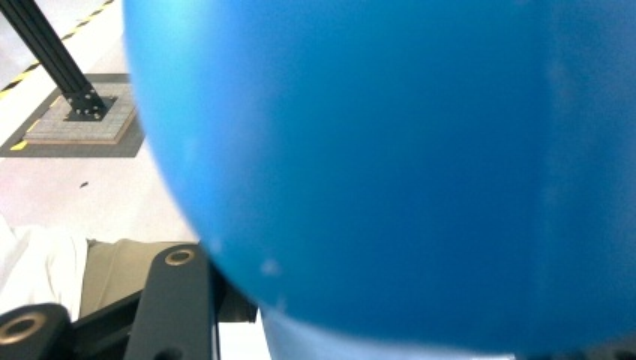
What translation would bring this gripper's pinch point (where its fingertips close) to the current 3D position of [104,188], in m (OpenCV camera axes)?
(-0.771, 0.025, 1.044)

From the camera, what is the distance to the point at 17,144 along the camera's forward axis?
4.273ft

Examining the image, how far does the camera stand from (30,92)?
1.545m

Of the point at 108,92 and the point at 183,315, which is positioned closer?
the point at 183,315

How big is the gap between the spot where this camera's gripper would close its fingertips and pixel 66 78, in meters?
1.706

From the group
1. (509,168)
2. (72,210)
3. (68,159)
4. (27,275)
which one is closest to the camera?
(509,168)

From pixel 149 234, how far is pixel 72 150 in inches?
23.52

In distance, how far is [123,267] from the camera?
0.411 metres

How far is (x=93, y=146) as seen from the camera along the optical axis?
4.281 ft

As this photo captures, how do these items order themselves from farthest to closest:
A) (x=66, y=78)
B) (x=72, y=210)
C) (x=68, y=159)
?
(x=66, y=78) → (x=68, y=159) → (x=72, y=210)

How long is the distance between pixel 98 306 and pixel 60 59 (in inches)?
54.96

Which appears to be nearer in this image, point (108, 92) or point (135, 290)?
point (135, 290)

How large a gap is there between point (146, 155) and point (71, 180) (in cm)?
26.5

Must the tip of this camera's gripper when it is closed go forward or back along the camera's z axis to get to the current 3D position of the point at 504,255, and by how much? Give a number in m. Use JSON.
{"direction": "back", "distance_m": 0.060}

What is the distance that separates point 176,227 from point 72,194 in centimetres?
43.7

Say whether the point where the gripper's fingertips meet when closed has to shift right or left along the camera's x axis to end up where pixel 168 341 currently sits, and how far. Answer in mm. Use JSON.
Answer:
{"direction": "left", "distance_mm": 36}

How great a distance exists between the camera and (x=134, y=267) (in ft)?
1.344

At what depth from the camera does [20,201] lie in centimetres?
111.8

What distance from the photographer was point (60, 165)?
1.234m

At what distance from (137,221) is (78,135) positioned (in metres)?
0.573

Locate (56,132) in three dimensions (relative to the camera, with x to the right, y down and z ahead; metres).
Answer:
(-1.086, -0.194, 1.343)

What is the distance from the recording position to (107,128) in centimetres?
135.7

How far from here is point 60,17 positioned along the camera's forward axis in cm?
207.8

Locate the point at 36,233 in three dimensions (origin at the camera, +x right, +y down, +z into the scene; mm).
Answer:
(-342, 66, 394)

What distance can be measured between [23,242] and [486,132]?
0.497 metres

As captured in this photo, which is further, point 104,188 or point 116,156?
point 116,156

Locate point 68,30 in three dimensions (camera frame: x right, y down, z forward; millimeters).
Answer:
(-1522, -907, 1974)
